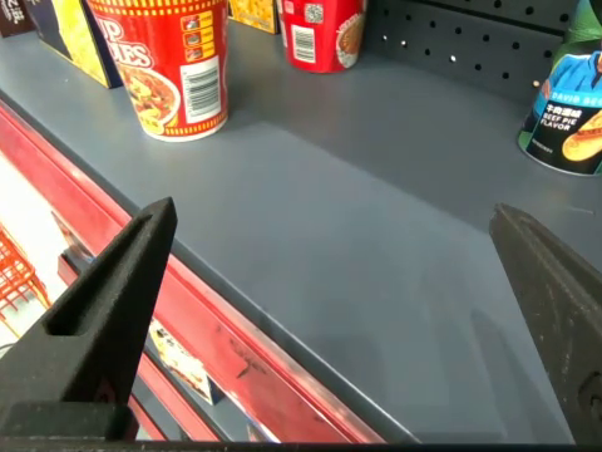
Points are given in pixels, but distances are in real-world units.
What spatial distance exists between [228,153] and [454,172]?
0.162 m

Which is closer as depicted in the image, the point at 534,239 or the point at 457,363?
the point at 534,239

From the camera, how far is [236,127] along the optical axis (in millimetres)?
325

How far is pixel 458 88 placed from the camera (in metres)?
0.375

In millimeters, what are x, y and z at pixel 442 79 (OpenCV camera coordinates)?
(134, -139, 388)

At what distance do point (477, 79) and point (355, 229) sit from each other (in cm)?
22.6

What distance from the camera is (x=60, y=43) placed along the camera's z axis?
395 millimetres

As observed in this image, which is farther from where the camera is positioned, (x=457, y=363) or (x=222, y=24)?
(x=222, y=24)

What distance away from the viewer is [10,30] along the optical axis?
45.4cm

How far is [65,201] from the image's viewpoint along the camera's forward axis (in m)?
0.302

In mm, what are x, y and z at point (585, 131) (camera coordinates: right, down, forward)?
(188, -63, 268)

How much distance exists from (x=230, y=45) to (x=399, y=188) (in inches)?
10.66

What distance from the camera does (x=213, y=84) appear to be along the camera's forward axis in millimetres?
292

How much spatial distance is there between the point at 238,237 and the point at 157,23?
0.453 ft

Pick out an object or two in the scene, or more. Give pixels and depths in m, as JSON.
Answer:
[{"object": "grey shelf", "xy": [321, 327], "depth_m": 0.203}]

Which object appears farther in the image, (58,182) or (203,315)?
(58,182)

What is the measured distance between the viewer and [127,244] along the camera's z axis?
102 mm

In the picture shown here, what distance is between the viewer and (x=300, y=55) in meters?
0.388
